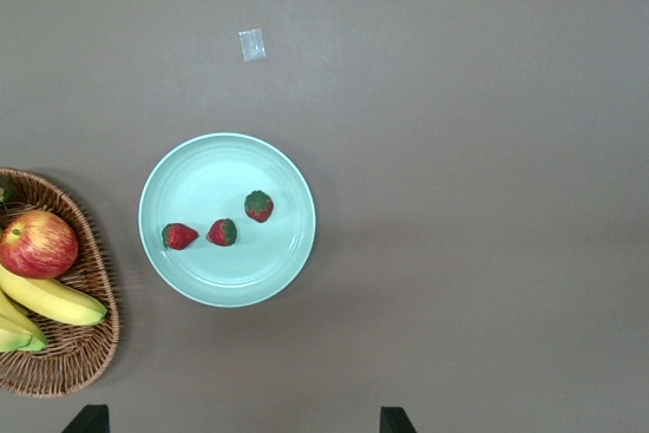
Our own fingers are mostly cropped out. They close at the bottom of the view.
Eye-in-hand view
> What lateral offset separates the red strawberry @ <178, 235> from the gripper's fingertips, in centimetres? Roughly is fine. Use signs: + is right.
-10
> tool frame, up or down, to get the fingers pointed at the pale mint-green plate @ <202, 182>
up
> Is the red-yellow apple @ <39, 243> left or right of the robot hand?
left
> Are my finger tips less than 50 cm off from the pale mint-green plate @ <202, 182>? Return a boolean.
True
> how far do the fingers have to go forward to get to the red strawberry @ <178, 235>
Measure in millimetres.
349
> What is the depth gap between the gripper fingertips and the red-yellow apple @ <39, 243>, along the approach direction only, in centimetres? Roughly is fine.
31
